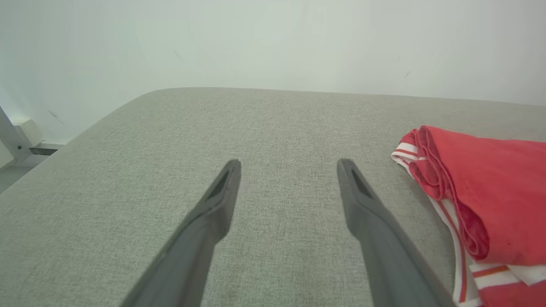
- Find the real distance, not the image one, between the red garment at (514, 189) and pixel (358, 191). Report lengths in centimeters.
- 18.5 cm.
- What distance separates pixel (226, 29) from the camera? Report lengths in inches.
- 23.4 in.
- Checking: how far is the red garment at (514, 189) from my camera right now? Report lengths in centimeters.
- 17.5 cm.
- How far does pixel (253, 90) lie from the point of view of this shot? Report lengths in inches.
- 18.4 in.
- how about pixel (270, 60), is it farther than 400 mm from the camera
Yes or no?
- Yes.
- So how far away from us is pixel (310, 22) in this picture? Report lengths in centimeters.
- 56.4 cm.
